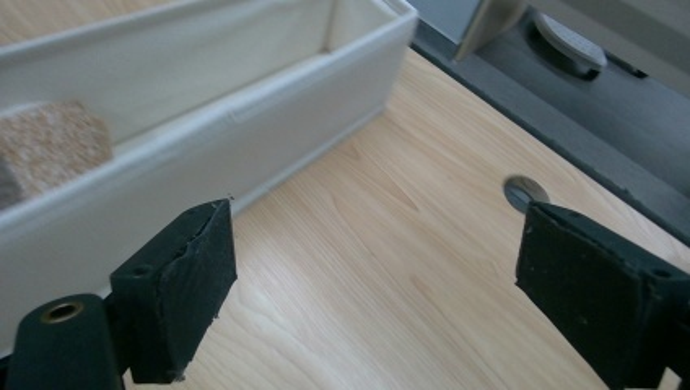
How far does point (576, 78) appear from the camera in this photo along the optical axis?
1543 millimetres

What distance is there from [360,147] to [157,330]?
0.285 meters

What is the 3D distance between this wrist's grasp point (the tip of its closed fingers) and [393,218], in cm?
19.0

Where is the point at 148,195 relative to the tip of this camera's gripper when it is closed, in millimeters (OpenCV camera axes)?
(-115, -6, 79)

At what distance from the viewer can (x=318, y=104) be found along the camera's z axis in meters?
0.261

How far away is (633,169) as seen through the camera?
4.183 ft

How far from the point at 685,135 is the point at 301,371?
1.908 meters

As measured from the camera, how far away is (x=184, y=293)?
70 mm

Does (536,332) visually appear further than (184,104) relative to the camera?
No

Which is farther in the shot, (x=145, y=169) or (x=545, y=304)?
(x=145, y=169)

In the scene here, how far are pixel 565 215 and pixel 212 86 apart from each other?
297mm

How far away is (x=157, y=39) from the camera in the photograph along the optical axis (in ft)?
0.799

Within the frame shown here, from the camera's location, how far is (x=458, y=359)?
247 millimetres

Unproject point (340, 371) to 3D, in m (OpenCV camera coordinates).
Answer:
(-0.002, 0.115, 0.229)

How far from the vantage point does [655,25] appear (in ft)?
3.678

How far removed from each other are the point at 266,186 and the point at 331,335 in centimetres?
12.5

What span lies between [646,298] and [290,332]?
210 millimetres

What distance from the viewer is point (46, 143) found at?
188mm

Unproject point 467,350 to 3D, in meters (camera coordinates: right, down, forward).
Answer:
(0.088, 0.112, 0.252)

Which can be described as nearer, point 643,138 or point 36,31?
point 36,31

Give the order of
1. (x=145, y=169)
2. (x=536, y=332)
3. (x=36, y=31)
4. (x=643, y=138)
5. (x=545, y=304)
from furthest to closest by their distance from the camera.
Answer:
1. (x=643, y=138)
2. (x=36, y=31)
3. (x=536, y=332)
4. (x=145, y=169)
5. (x=545, y=304)

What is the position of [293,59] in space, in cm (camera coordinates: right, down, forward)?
(-5.2, -13.9, 36.2)

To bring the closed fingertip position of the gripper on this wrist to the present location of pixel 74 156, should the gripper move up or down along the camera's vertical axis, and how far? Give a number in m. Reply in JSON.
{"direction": "up", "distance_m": 0.027}

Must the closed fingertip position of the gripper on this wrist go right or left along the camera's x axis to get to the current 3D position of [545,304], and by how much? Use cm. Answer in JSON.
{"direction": "right", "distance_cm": 4.1}

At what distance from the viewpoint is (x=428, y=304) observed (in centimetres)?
26.5

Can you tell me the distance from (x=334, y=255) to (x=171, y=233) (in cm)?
20.2

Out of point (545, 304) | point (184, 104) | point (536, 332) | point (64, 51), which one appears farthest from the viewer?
point (184, 104)
